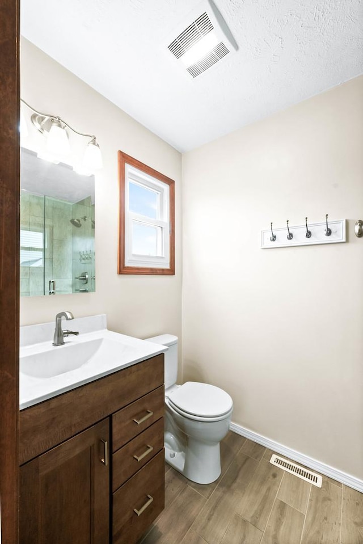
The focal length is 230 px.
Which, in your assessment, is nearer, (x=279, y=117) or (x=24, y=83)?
(x=24, y=83)

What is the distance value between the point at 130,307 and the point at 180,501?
1176 mm

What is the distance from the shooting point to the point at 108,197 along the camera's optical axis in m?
1.57

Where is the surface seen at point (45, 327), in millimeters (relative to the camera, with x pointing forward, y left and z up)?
(1210, 712, -291)

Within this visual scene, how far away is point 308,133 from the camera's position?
1.59 metres

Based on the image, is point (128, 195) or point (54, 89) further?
point (128, 195)

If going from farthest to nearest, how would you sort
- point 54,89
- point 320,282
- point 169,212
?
point 169,212, point 320,282, point 54,89

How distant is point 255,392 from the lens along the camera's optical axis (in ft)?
5.96

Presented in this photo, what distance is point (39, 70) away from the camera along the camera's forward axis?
1239 millimetres

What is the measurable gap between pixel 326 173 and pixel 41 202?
1753 millimetres

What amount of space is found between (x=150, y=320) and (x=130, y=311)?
0.23 metres

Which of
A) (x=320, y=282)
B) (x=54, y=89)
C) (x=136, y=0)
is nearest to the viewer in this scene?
(x=136, y=0)

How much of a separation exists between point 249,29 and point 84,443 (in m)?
1.96

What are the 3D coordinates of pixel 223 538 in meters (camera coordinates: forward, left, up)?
(1.13, -0.21, -1.30)

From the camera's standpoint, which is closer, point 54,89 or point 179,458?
point 54,89

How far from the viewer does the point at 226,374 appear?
1966 mm

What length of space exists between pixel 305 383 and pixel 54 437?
1.55 m

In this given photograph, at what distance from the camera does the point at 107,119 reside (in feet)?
5.18

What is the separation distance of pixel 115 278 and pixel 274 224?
1227 mm

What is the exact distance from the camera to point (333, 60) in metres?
1.31

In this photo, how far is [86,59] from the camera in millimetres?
1307

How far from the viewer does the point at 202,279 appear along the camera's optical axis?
83.5 inches

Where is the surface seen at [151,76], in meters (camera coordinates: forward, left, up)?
(1.42, 0.18, 1.20)
